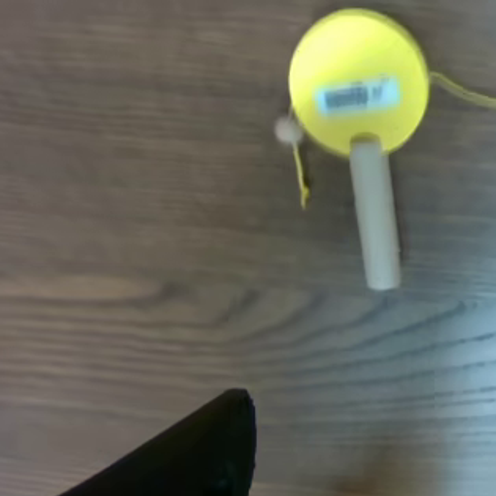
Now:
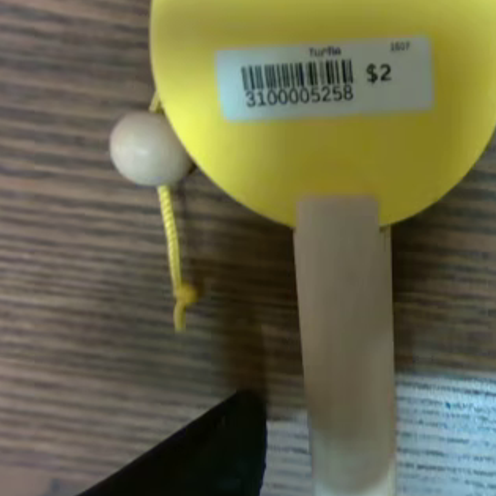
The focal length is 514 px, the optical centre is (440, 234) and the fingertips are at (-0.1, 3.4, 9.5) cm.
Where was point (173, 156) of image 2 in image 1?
[299, 131]
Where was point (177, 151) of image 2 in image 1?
[300, 129]
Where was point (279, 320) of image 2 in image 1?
[344, 202]
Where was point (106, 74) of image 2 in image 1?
[267, 99]
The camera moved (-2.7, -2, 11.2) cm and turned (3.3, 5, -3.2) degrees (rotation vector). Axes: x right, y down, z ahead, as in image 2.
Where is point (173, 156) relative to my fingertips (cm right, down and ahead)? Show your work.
In image 1: (299, 131)
Lens distortion: small
Without the rotation = (299, 131) rotated by (-3.3, -5, 3.2) degrees = (257, 150)
Shift in x = 257 - 173 = 84 px
Pixels from centre = 257 - 440 = -183 px
Depth = (focal length * move right - pixels from centre * move ahead) / shift = (514 * (-2.7) - (-183) * 11.2) / 84 = (-1387.8 - (-2049.6)) / 84 = 661.8 / 84 = 7.9 cm
Right of the camera = (x - centre x) * depth / focal length = (173 - 440) * 7.9 / 514 = -4.1 cm
Down from the camera = (y - centre y) * depth / focal length = (156 - 234) * 7.9 / 514 = -1.2 cm
Offset = (right, down, depth) - fingertips = (-4.1, -1.2, 7.9) - (-0.1, 3.4, 9.5) = (-4.0, -4.6, -1.6) cm
Is that point where the fingertips would close? no
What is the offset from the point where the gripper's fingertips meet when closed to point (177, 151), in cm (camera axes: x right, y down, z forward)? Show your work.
In image 1: (300, 129)
Lens distortion: small
Without the rotation = (300, 129) rotated by (-3.3, -5, 3.2) degrees = (258, 148)
Shift in x = 258 - 177 = 81 px
Pixels from centre = 258 - 440 = -182 px
Depth = (focal length * move right - pixels from centre * move ahead) / shift = (514 * (-2.7) - (-182) * 11.2) / 81 = (-1387.8 - (-2038.4)) / 81 = 650.6 / 81 = 8.0 cm
Right of the camera = (x - centre x) * depth / focal length = (177 - 440) * 8.0 / 514 = -4.1 cm
Down from the camera = (y - centre y) * depth / focal length = (151 - 234) * 8.0 / 514 = -1.3 cm
Offset = (right, down, depth) - fingertips = (-4.1, -1.3, 8.0) - (-0.1, 3.4, 9.5) = (-4.0, -4.7, -1.5) cm
Is that point where the fingertips would close? no
